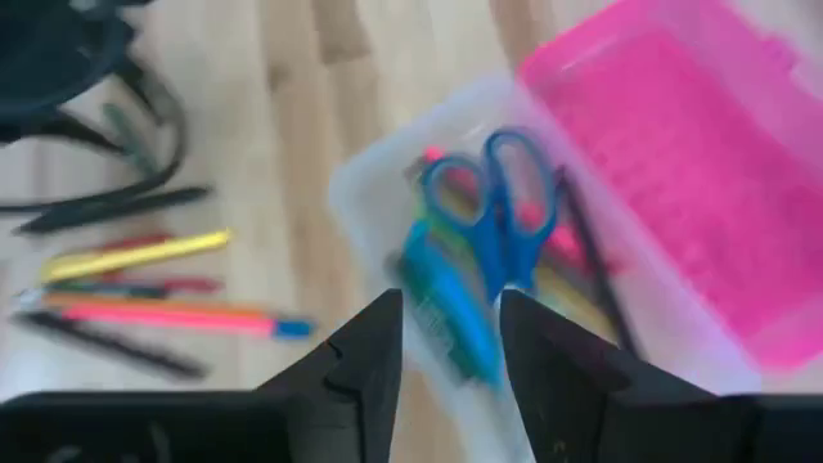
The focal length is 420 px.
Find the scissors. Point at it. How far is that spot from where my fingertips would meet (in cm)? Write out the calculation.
Where the fingertips would meet: pixel (454, 305), depth ≈ 10.9 cm
Scissors: pixel (507, 226), depth ≈ 23.5 cm
Ahead = object depth − fingertip depth = 23.5 − 10.9 = 12.6 cm
Right of the fingertips ≈ 4.2 cm
Down from the fingertips ≈ -2.3 cm
Total distance = √(ahead² + right² + down²) = √(12.6² + 4.2² + (-2.3)²) = 13.5 cm
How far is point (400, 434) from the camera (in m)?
0.236
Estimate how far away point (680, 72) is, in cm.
27.3
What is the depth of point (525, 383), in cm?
8.7
